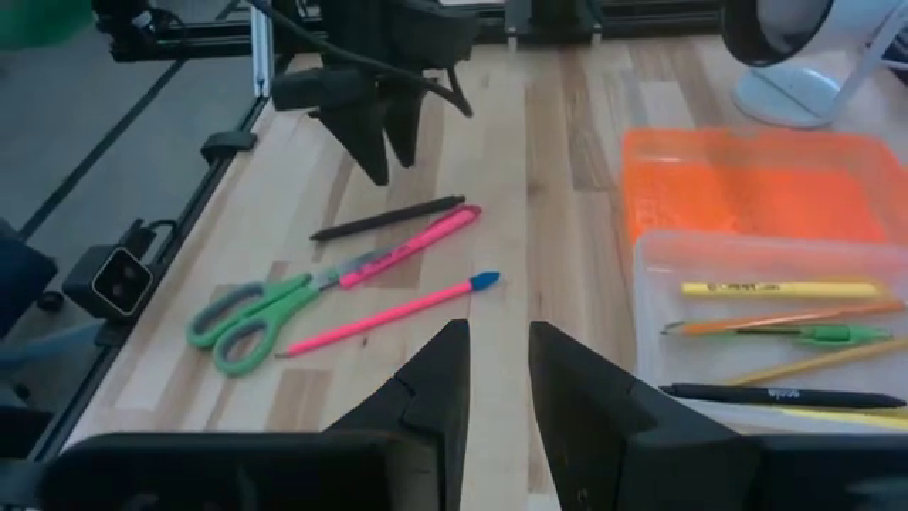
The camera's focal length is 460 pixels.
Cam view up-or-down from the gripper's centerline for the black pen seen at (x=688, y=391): down
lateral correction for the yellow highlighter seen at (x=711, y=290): right by 18 cm
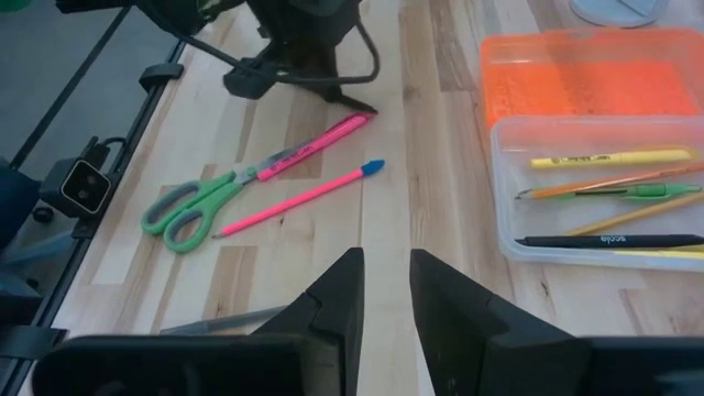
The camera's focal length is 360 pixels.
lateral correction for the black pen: right by 24 cm
